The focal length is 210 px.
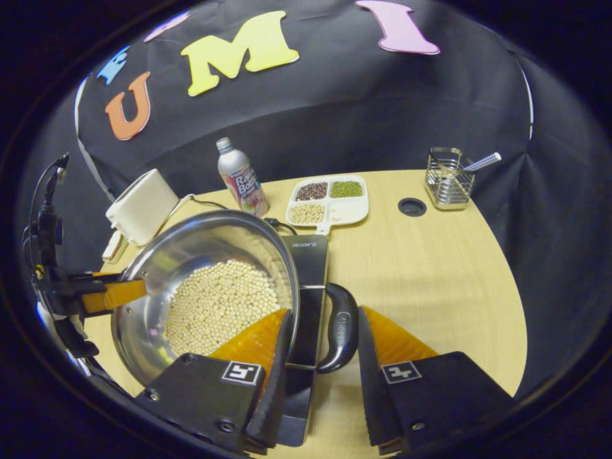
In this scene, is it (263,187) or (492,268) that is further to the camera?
(263,187)

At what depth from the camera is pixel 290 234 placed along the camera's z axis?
37.3 centimetres

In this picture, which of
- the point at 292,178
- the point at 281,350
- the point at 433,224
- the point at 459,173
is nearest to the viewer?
the point at 281,350

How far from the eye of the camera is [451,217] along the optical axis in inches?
11.39

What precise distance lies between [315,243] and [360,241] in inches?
3.11

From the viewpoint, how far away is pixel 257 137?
1.790ft

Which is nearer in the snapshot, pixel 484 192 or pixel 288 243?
pixel 288 243

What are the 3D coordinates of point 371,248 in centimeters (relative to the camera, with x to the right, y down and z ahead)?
(9.8, 3.3, 29.3)

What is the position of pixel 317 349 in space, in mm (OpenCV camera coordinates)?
(9, 133, 168)

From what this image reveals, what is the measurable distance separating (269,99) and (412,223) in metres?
0.498

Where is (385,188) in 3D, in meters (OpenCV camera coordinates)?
(0.160, -0.096, 0.389)

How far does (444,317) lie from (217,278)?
29.0cm

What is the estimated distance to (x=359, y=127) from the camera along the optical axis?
0.473 meters

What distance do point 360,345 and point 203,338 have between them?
187mm

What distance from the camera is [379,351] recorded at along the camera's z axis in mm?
80

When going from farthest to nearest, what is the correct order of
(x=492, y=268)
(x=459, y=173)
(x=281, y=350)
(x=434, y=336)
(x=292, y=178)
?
(x=292, y=178) > (x=459, y=173) > (x=492, y=268) > (x=434, y=336) > (x=281, y=350)

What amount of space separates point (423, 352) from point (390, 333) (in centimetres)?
2.7

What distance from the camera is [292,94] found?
42.7 cm

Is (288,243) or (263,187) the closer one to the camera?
(288,243)

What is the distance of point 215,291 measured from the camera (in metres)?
0.229

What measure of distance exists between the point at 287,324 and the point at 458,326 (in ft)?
0.679

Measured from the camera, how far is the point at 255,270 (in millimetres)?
233

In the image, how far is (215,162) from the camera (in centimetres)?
62.5
